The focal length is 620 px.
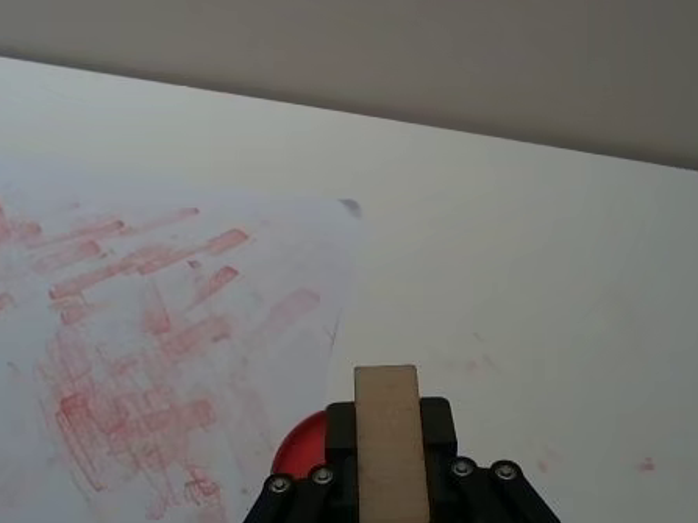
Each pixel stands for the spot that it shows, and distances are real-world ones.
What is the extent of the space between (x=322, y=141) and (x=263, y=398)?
7.13 inches

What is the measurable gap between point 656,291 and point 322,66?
26.0 cm

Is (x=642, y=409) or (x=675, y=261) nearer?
(x=642, y=409)

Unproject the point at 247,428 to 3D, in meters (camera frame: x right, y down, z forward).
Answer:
(-0.041, 0.068, 0.252)

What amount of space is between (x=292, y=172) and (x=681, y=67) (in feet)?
0.836

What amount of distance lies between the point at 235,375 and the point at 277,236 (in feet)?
0.277

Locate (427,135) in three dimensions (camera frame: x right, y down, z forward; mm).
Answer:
(50, -82, 394)

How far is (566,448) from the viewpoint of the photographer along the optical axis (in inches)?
9.87

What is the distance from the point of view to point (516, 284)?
0.307 metres

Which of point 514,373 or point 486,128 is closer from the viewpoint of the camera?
point 514,373

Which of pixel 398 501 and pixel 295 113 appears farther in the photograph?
pixel 295 113

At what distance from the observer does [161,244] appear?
1.037ft

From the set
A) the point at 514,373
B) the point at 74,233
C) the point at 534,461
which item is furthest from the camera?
the point at 74,233

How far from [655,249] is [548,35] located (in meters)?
0.152

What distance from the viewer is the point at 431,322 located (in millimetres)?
290

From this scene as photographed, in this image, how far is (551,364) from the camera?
277 millimetres

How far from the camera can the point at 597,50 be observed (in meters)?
0.382

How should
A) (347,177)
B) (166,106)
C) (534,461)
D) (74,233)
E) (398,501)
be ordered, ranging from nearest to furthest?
(398,501), (534,461), (74,233), (347,177), (166,106)

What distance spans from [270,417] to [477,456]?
86 millimetres

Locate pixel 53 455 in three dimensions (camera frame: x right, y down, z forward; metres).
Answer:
(-0.114, 0.075, 0.241)

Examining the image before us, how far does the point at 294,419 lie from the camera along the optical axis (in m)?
0.256

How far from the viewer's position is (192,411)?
0.256m

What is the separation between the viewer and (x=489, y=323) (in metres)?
0.290
